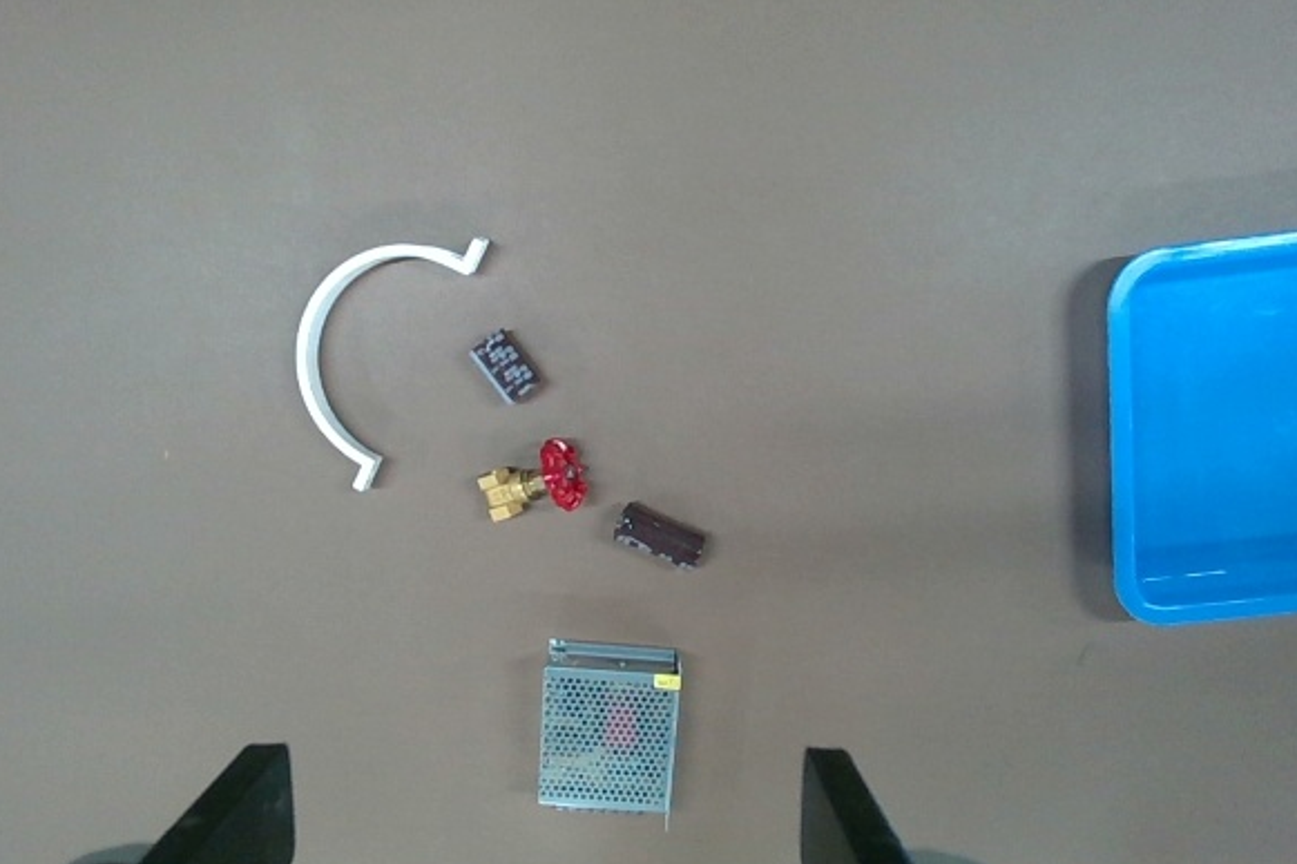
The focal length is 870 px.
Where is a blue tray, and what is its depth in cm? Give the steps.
Location: (1206, 315)
Endpoints: (1207, 244), (1207, 619)
Apparent size = 619 - 244 = 375 px
True size ≈ 26.0 cm
Distance = focal length · true size / apparent size = 870 · 26.0 / 375 = 60.3 cm
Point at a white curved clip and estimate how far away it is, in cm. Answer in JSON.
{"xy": [313, 320], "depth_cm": 60.9}
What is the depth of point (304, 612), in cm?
66.4
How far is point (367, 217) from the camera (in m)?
0.613
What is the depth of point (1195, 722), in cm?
65.4
